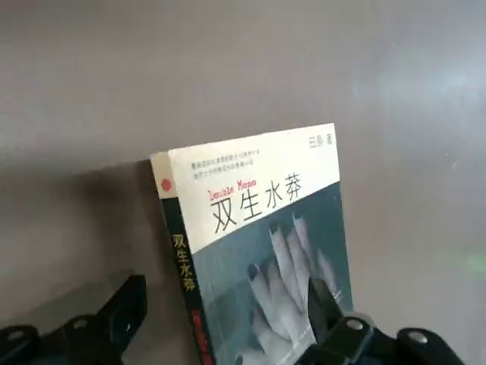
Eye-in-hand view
With respect to the gripper tips, the lateral displacement of the book is 1.3 cm right.
The gripper, to aim squarely at the book, must move in the image up.
